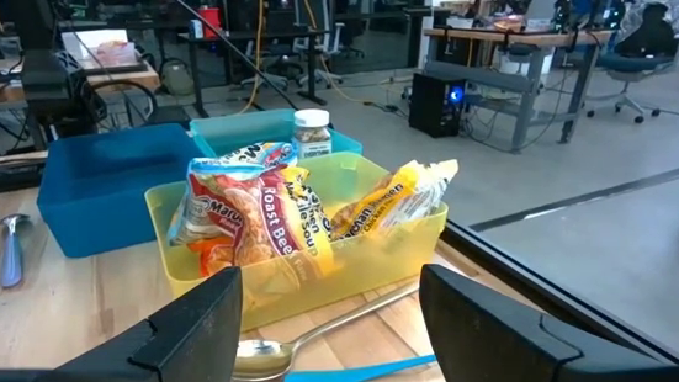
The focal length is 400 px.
[request] How far ahead of the fingertips, along the gripper's axis, is the yellow bin at (382,256) in inches? Roughly is fine. Digits only.
[reply] 9
[request] What 3D move, in the hand's own frame, puts the fingertips on the metal spoon at (264,356) in inches? Roughly is fine. Digits only. Count left and down and forward as positive.
[reply] 1, 5, 5
[request] How far is the yellow bin at (382,256) laterally from where the fingertips are in inches? Roughly is fine. Digits only. Count left as positive.
[reply] -2
[request] My fingers vs the small food packet at (404,199): how far apart, left to right in inches? Roughly is fine. Digits only. Use signs: + is left.
[reply] -3
[request] How far into the scene is the small food packet at (404,199), counting from the camera in inches? Roughly is fine. Digits only.
[reply] 13
